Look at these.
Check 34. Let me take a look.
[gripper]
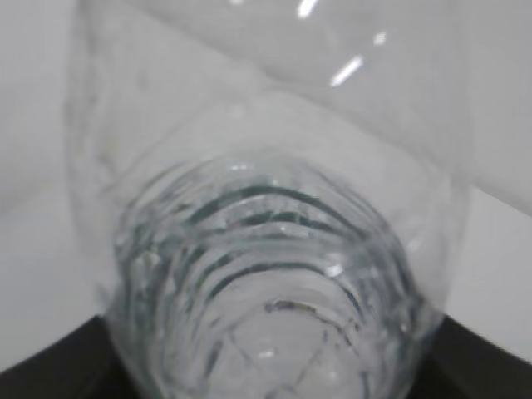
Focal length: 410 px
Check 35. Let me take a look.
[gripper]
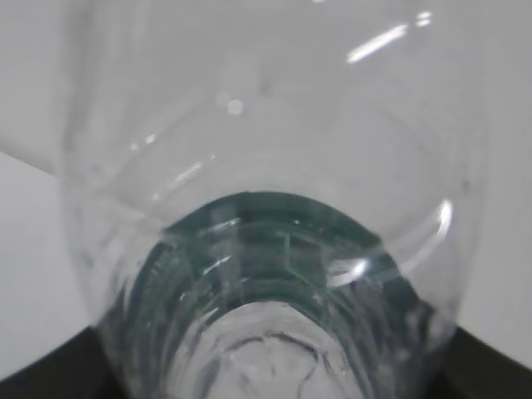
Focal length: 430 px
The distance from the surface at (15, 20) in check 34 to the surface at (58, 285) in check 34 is 333 mm.
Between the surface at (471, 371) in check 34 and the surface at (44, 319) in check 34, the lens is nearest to the surface at (471, 371) in check 34.
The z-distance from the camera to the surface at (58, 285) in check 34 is 276 mm.
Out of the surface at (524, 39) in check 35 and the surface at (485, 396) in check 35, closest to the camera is the surface at (485, 396) in check 35.
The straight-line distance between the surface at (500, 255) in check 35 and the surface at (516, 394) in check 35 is 466 mm.
